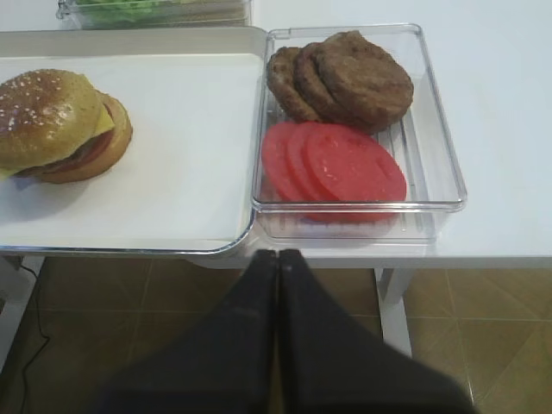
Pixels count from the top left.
Prompt: I need to know which of the point at x=154, y=185 and the point at x=24, y=337 is farther from the camera.
Response: the point at x=24, y=337

Prompt: How far from the point at x=154, y=185 is the point at x=24, y=337? No need to be exact. Don't use digits.
Response: ninety-eight centimetres

Prompt: Checking: how far is the point at x=516, y=323 from my camera right now? No need to be exact. Don't use digits.
Response: ninety-nine centimetres

Prompt: In the actual world, the point at x=516, y=323 is how far from the point at x=154, y=213? No need to be exact. Don't use digits.
Response: ninety-seven centimetres

